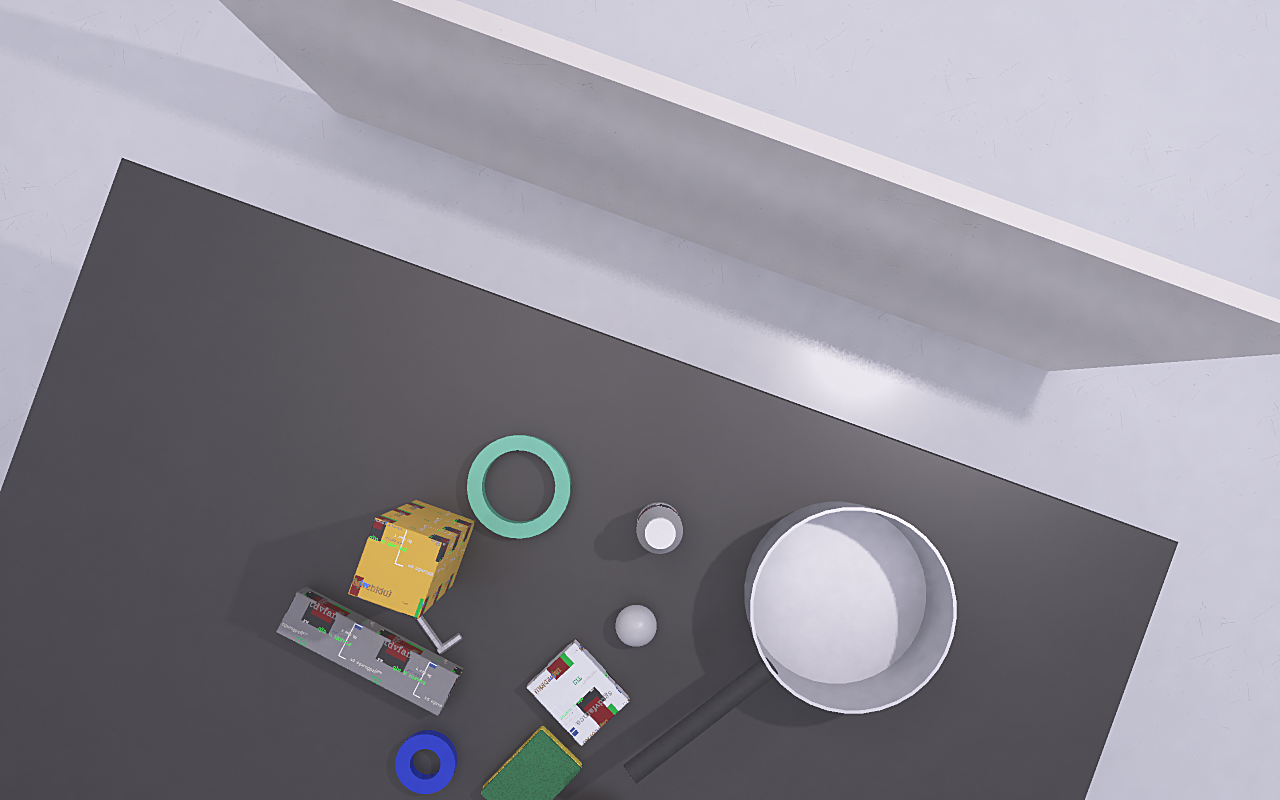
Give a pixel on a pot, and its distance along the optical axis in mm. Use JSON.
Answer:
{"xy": [834, 618], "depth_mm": 1428}

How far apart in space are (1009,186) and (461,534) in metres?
1.228

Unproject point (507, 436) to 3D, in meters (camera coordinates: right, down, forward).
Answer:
(-0.137, 0.038, 1.410)

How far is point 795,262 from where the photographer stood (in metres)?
1.979

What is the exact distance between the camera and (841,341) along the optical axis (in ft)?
7.117

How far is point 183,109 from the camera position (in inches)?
85.42

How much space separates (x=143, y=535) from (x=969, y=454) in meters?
1.281

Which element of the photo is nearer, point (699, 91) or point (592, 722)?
point (699, 91)

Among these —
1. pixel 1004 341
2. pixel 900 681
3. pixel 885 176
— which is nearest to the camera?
pixel 885 176

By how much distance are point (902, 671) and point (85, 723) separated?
0.854 metres

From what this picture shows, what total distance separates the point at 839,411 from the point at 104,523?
1154 millimetres

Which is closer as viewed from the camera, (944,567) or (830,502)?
(944,567)

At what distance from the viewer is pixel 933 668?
1.321 metres

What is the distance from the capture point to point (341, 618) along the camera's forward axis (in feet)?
4.570

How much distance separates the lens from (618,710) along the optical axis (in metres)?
1.404

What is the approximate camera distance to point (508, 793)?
1.408 metres

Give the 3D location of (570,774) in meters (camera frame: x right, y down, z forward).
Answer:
(-0.072, 0.387, 1.408)

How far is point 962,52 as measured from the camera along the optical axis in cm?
217.0
